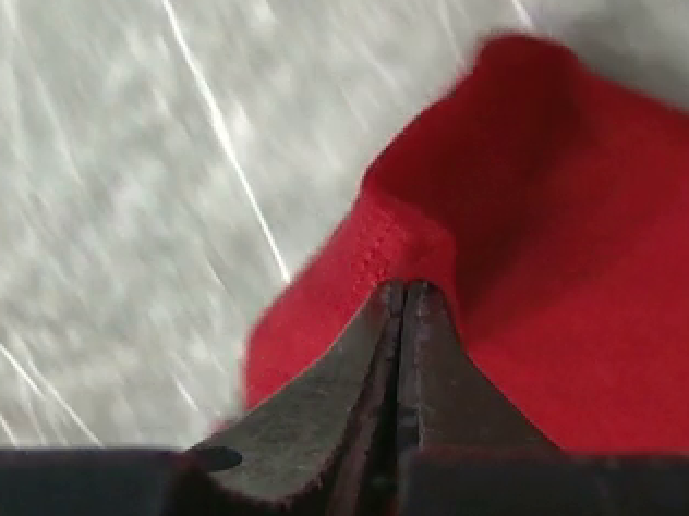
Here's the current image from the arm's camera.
Pixel column 679, row 160 — depth? Answer: It's about 218 millimetres away.
Pixel column 110, row 7 — depth? Answer: It's about 308 millimetres away.
Pixel column 648, row 334 — depth? Answer: It's about 237 millimetres away.
Pixel column 75, row 203 — depth? Answer: It's about 351 millimetres away.
